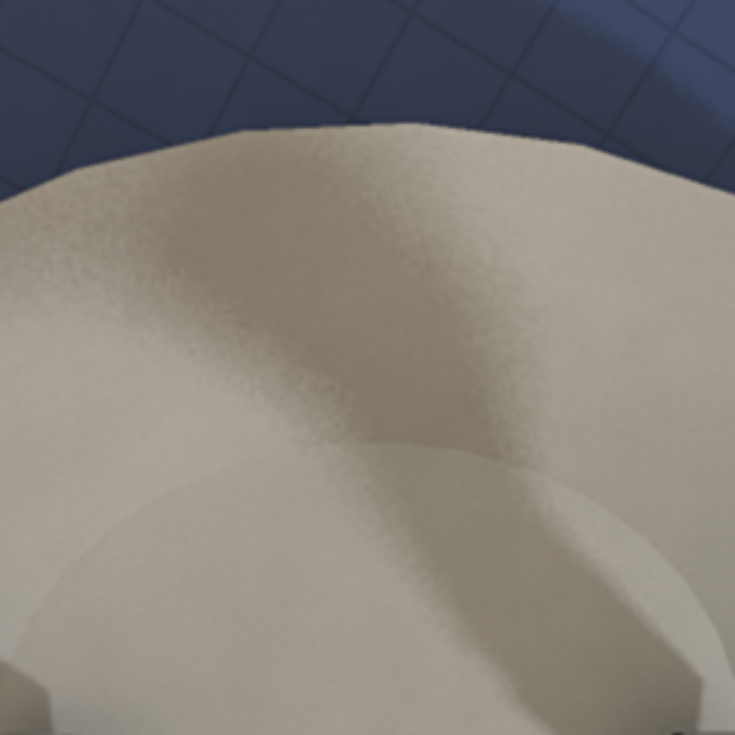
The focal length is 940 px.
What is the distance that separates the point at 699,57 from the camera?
0.335 ft

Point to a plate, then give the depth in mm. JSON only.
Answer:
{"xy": [374, 583], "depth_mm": 119}

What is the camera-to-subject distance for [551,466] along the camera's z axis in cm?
11.3

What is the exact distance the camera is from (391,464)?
0.114m

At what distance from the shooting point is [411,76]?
0.102 m
